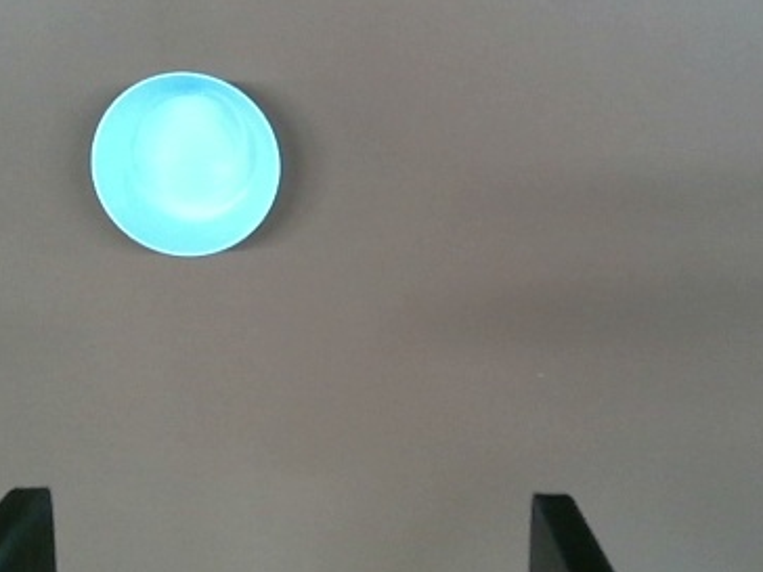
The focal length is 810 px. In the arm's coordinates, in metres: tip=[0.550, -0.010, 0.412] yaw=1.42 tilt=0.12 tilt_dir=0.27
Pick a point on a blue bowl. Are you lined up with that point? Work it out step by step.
Blue bowl: at (187, 164)
Going straight down, the gripper lands at: (302, 172)
Gap right in the picture ≈ -0.079 m
Gap up in the picture ≈ 0.009 m
Picture right, in the arm's axes = (cos(yaw), sin(yaw)) = (cos(1.42), sin(1.42)) = (0.150, 0.989)
Picture up, in the arm's axes = (-sin(yaw), cos(yaw)) = (-0.989, 0.150)
Move = gap right × picture right + gap up × picture up = -0.079 × (0.150, 0.989) + 0.009 × (-0.989, 0.150) = (-0.021, -0.077) m
Goal = tip + move = (0.550, -0.010) + (-0.021, -0.077) = (0.529, -0.087) m
Distance to move = √((-0.021)² + (-0.077)²) = 0.080 m
Lined up (within 0.02 m)? 0.080 ≥ 0.02, so no
